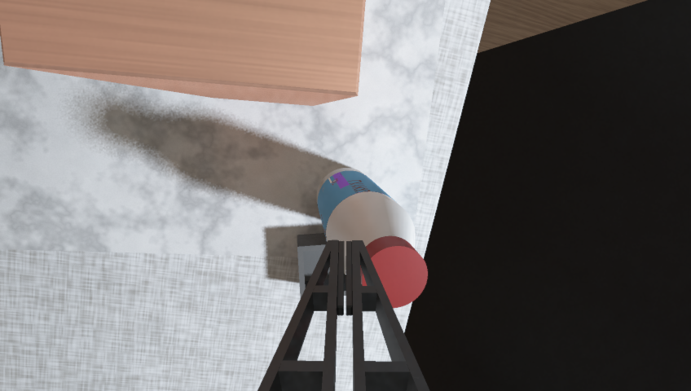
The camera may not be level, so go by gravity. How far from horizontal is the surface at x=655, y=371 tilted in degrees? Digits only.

90

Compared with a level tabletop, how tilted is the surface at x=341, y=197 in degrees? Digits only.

90

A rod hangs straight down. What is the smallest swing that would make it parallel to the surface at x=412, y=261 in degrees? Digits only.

90

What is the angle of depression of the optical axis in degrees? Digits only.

74

